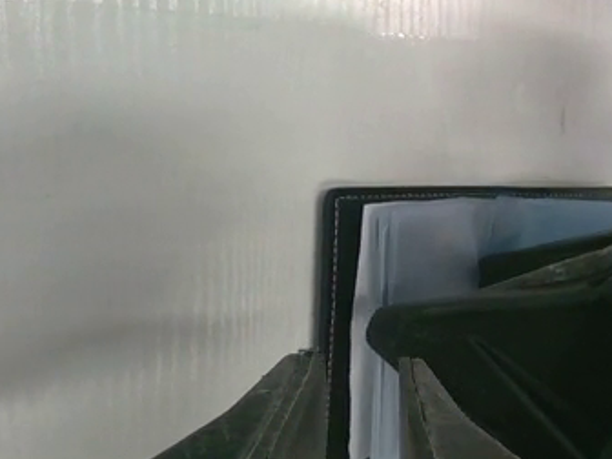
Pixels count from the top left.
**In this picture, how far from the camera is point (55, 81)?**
7.4 inches

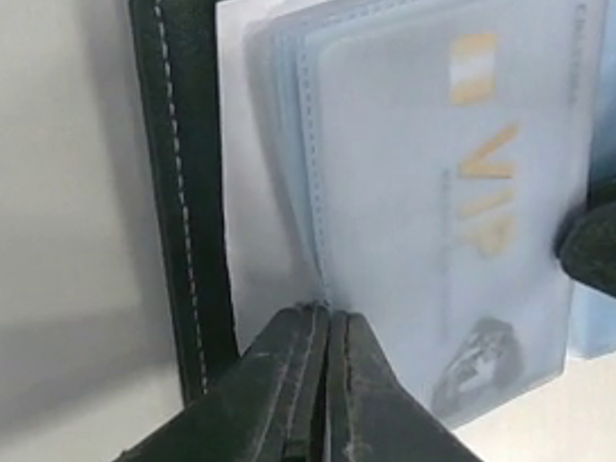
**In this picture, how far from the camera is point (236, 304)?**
5.8 inches

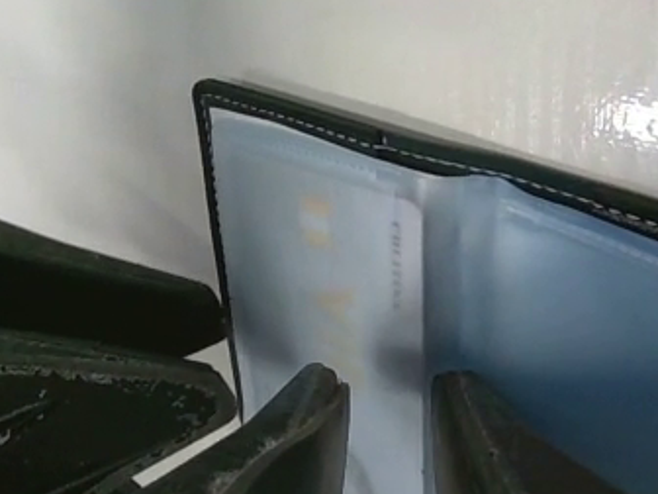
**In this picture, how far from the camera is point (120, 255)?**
9.8 inches

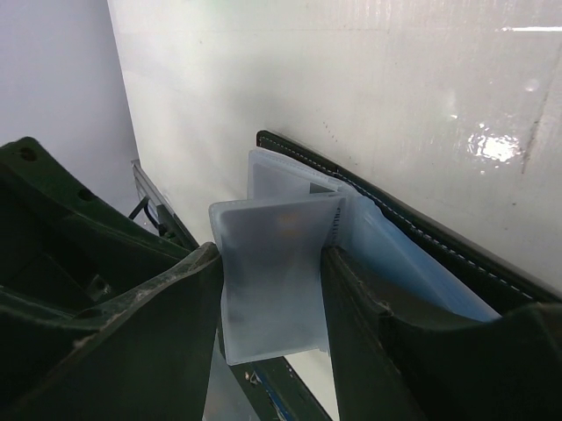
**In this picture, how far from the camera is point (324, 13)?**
5.1 inches

